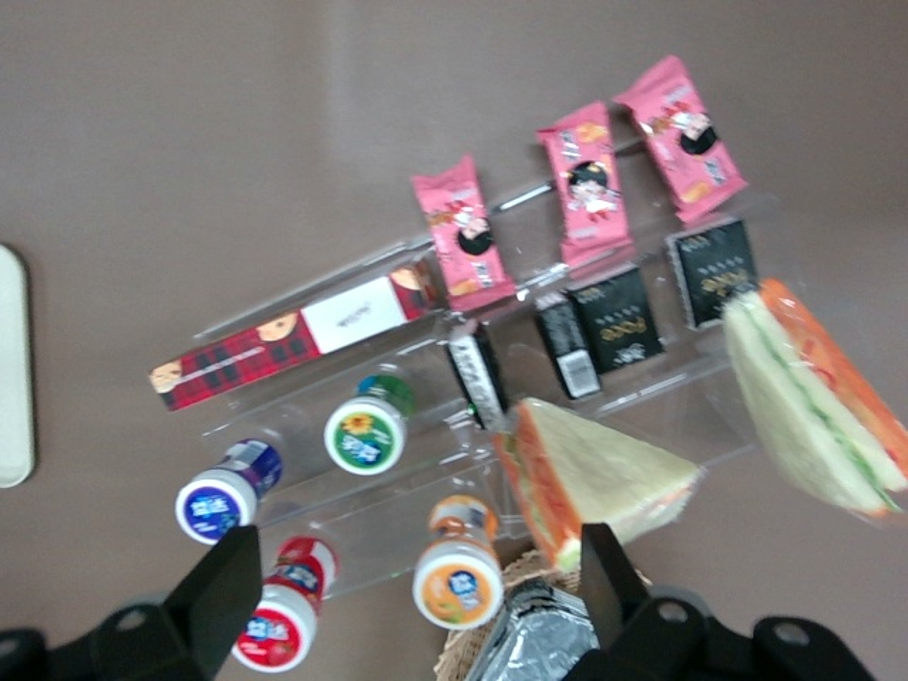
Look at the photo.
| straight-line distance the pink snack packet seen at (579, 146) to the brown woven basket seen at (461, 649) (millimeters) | 495 |
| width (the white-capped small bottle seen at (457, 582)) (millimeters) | 51 |
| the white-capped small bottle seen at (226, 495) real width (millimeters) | 49 |
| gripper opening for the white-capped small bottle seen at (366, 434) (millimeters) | 52 |
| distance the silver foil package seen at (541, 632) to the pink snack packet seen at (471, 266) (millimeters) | 354 |
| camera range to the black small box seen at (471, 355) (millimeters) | 399 |
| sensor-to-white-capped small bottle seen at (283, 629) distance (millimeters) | 351 |
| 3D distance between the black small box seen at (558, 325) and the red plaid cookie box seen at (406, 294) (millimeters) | 119 |
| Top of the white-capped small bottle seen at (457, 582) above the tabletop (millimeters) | 233 |
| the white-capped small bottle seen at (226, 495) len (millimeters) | 94 |
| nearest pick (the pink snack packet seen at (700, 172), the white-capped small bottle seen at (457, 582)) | white-capped small bottle |
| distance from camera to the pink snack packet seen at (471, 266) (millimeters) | 465 |
